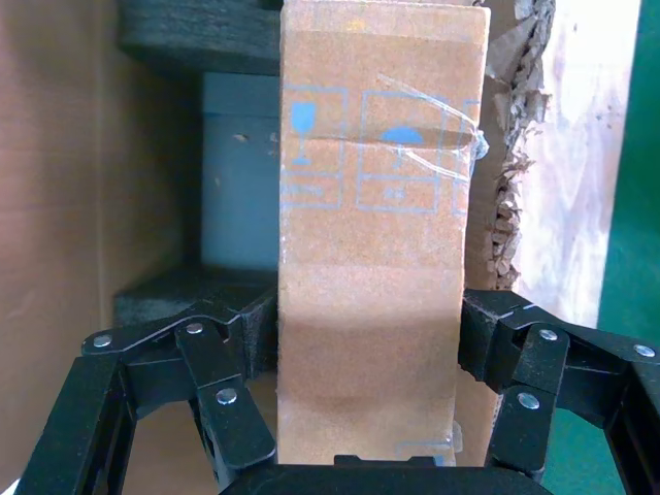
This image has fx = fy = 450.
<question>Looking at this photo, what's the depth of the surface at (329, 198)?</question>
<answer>about 12.0 cm</answer>
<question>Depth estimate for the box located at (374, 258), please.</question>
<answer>about 12.3 cm</answer>
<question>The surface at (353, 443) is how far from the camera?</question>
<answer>about 12.9 cm</answer>
